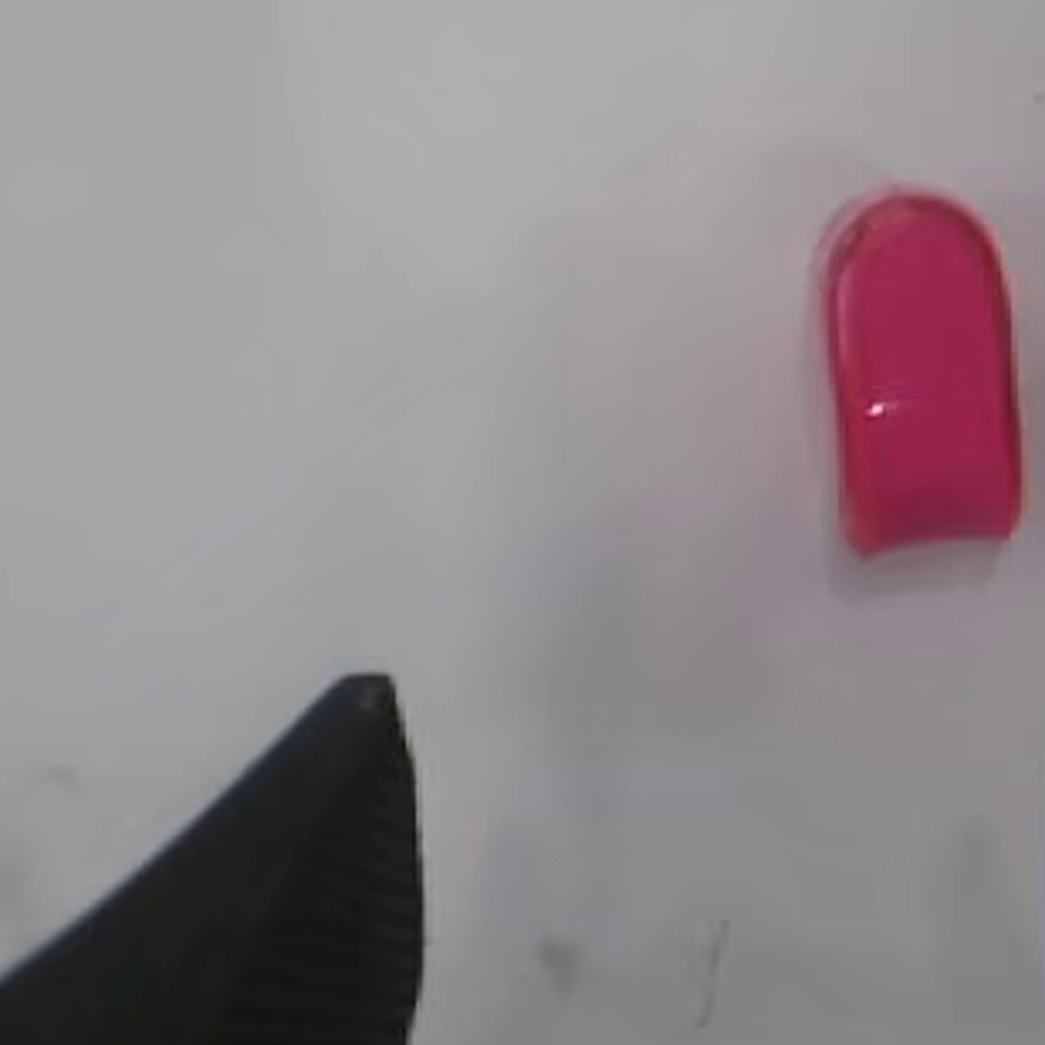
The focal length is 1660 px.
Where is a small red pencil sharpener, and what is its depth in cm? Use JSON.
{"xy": [921, 329], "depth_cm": 17.0}
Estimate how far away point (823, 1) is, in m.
0.206
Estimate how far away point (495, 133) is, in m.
0.206
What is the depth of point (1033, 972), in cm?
20.0
